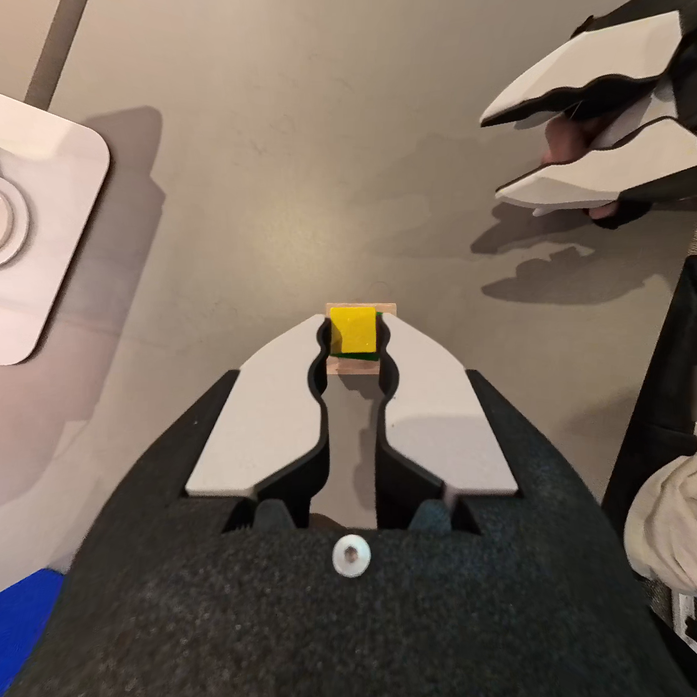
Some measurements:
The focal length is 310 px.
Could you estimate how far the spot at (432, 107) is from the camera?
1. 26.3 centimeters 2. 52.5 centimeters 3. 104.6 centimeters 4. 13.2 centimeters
1.
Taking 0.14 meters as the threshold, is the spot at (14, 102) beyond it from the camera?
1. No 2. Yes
2.
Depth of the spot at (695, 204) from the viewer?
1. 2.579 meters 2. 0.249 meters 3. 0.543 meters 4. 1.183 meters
2.
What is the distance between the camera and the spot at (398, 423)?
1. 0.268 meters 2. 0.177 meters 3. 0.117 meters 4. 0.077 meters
4.
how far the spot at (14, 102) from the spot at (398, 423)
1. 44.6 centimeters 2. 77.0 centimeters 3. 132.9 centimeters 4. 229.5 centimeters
1.
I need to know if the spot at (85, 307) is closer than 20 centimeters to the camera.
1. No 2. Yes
1.
